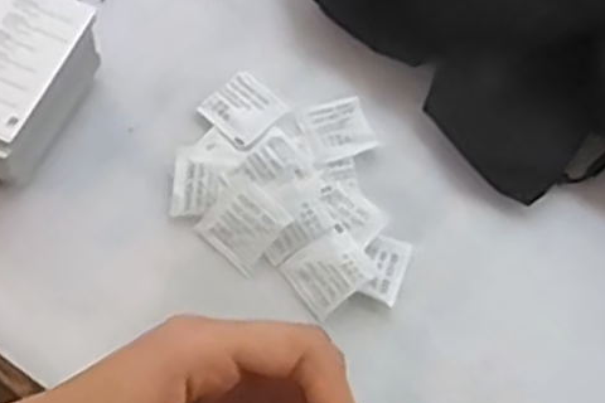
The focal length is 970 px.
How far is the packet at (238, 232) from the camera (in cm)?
53.5
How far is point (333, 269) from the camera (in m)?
0.519
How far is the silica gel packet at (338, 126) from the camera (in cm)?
56.4
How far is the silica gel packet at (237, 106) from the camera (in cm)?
57.1
